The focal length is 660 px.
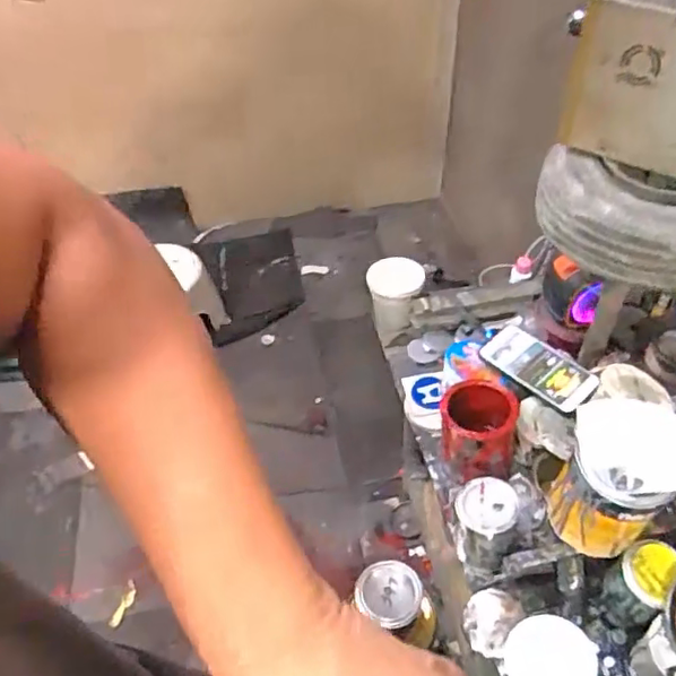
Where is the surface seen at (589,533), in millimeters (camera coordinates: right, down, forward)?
(280, 217, 715)

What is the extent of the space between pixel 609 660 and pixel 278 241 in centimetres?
188.9

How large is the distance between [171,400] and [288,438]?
1446 mm

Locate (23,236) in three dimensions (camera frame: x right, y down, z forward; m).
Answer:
(-0.139, -0.045, 0.309)

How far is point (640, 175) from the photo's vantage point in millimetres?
709

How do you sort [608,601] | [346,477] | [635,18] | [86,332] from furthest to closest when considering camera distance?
[346,477], [608,601], [635,18], [86,332]

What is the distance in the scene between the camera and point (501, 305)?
1.097m

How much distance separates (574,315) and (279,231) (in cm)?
157.6

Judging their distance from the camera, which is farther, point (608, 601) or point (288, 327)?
point (288, 327)

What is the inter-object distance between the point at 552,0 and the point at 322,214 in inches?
42.72

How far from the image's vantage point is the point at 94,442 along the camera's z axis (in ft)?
1.036

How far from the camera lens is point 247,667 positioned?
28.6 centimetres

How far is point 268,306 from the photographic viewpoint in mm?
2120

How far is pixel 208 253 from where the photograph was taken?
7.740 ft

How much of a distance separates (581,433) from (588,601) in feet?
0.695

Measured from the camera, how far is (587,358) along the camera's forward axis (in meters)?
0.924

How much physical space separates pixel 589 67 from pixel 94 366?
590 mm

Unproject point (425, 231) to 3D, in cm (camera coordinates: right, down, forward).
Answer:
(32.0, -38.8, 242.6)

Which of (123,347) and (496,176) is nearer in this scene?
(123,347)

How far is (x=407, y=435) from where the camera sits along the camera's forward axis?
1455 mm

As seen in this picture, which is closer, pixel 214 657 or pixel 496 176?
pixel 214 657

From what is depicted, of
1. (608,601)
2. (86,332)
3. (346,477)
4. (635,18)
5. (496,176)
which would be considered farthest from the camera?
(496,176)

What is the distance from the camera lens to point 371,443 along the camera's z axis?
1.672 metres
